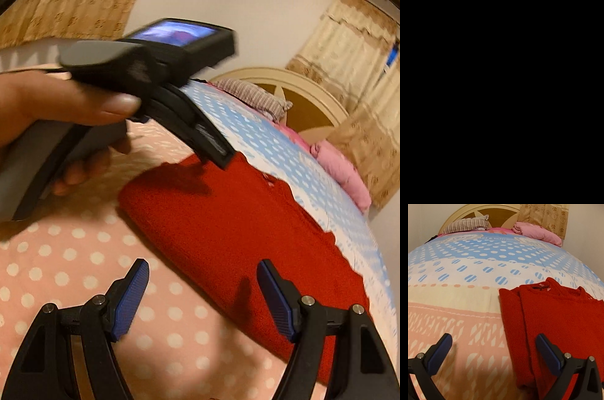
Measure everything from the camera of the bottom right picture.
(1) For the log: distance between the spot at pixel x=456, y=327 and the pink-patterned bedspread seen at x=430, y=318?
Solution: Approx. 5.5cm.
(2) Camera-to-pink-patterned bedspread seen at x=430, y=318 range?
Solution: Approx. 13.4cm.
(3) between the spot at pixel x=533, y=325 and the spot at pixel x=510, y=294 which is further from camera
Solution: The spot at pixel x=510, y=294.
